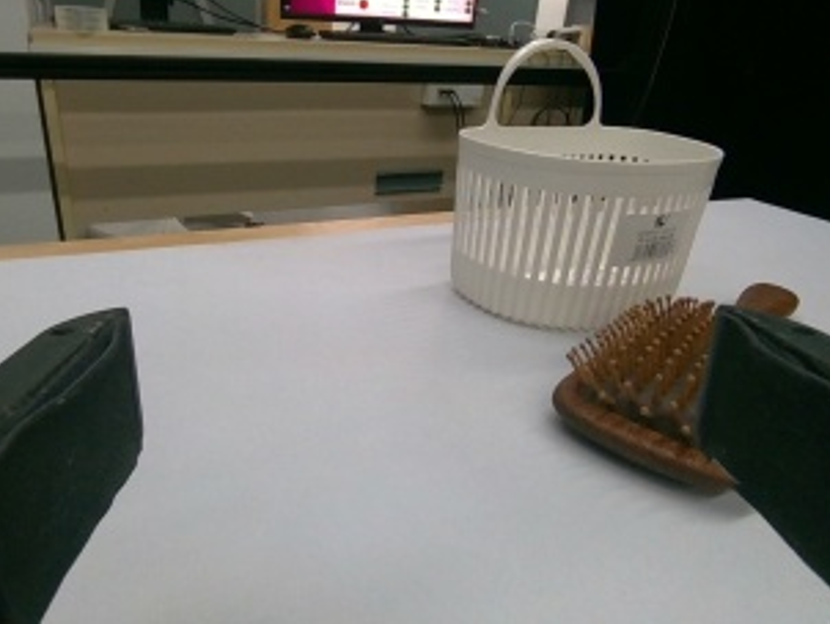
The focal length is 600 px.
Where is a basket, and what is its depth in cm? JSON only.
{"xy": [581, 204], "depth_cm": 31.0}
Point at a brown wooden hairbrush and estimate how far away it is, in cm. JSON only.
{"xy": [627, 394], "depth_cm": 24.0}
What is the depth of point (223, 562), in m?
0.188
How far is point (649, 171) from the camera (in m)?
0.304
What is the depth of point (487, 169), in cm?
32.8
